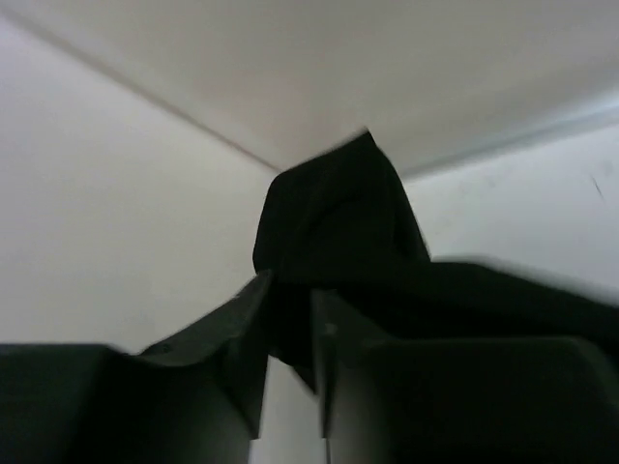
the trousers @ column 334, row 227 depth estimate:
151 millimetres
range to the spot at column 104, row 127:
342 millimetres
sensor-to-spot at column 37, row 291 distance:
275 millimetres
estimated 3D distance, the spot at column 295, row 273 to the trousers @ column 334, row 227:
27 millimetres
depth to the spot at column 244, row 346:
94 millimetres
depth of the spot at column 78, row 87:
328 millimetres
